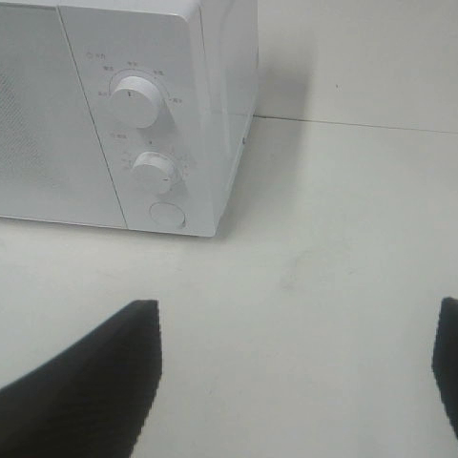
Would the timer knob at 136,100 survive a crop that discards everything to the right of the gripper? yes
If the image gets a direction arrow showing which way the timer knob must move to reach the gripper, does it point right or left? right
After turning the picture upside down, would the timer knob end up nearer the top edge than the round door button at 168,215? no
